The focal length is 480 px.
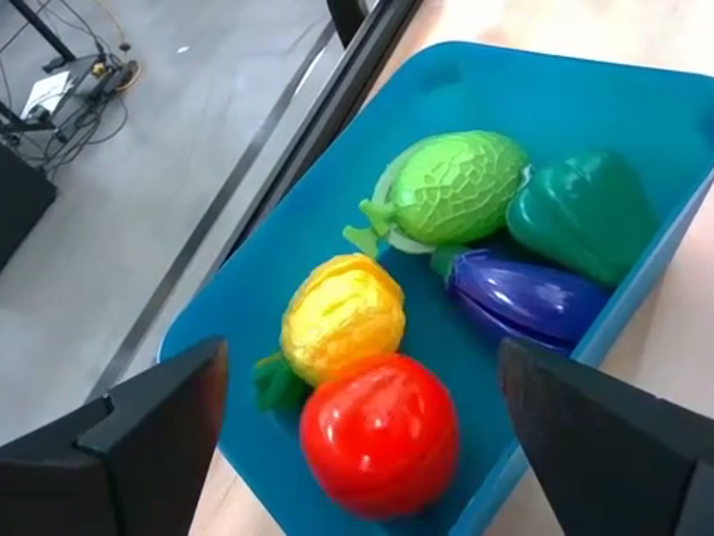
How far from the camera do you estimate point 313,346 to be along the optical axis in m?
0.193

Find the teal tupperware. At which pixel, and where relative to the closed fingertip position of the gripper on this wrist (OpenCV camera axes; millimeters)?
(674, 134), offset (109, -67, 66)

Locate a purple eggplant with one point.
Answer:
(528, 298)

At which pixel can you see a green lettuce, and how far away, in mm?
(454, 188), 204 mm

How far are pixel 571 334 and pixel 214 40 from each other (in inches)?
105.04

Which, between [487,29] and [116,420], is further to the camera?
[487,29]

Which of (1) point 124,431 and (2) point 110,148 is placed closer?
(1) point 124,431

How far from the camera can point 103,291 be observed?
1.678 m

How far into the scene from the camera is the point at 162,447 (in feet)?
0.232

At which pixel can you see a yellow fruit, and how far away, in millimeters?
[344,316], 188 millimeters

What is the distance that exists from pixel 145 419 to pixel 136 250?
6.063ft

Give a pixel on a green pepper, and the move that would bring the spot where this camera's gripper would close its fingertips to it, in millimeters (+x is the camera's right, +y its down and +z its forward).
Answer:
(585, 216), offset (81, -39, 72)

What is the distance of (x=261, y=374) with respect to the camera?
0.205m

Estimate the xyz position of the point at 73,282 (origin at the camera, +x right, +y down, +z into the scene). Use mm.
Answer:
(-1088, 54, 1764)

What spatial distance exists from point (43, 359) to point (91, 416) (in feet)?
6.159

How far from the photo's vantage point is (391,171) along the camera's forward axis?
219 millimetres

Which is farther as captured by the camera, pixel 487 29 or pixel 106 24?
pixel 106 24

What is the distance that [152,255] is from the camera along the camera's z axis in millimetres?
1691

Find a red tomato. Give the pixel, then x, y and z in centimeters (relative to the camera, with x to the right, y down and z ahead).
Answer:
(380, 434), at (0.7, 5.2, 15.3)

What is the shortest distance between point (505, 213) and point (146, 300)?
1.573 metres

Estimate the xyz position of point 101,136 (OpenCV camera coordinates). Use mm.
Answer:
(-1289, -666, 2336)

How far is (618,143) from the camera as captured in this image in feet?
0.637

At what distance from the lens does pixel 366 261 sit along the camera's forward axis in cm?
20.3
